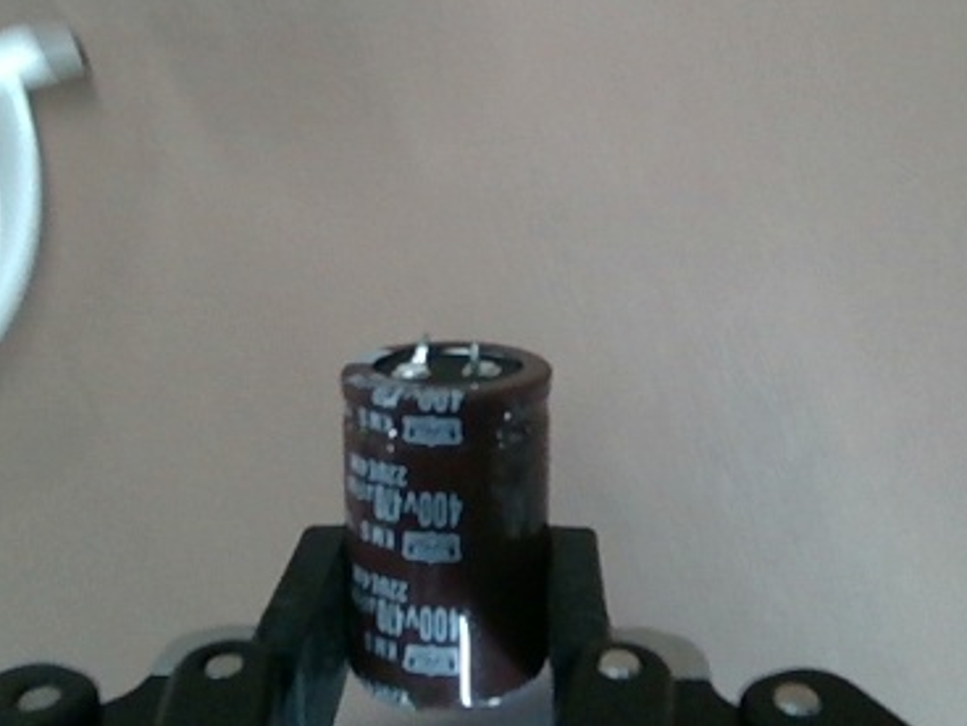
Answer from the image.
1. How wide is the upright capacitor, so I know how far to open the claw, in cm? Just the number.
2.8
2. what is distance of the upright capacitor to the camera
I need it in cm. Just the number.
13.5
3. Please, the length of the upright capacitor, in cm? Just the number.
5.1
